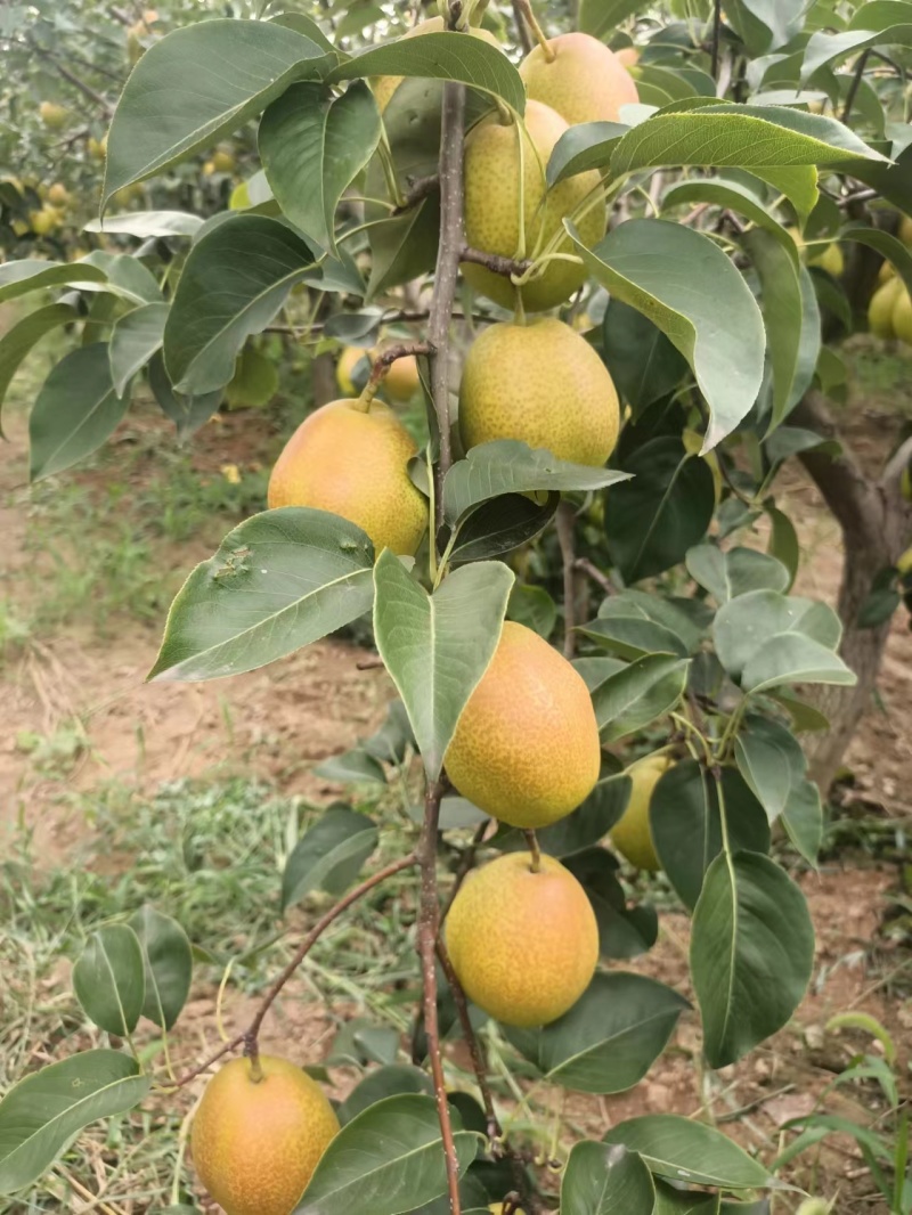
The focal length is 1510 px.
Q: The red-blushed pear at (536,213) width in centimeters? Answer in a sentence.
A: To grasp the red-blushed pear at (536,213), the gripper must open about 6.4 centimeters.
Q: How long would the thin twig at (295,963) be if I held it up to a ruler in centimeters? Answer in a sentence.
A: Based on the photo, the length of the thin twig at (295,963) is estimated at 15.9 centimeters.
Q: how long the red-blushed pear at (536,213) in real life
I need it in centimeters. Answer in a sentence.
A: Measured along its longest side, the red-blushed pear at (536,213) is about 9.6 centimeters.
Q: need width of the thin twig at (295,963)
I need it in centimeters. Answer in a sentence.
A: From the image, the width of the thin twig at (295,963) is estimated at 0.4 centimeters.
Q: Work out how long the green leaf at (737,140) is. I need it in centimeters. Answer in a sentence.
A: Measured end to end, the green leaf at (737,140) is approximately 10.6 centimeters.
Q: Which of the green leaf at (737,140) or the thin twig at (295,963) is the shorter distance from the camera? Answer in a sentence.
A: Between the green leaf at (737,140) and the thin twig at (295,963), the one more in the foreground is the green leaf.
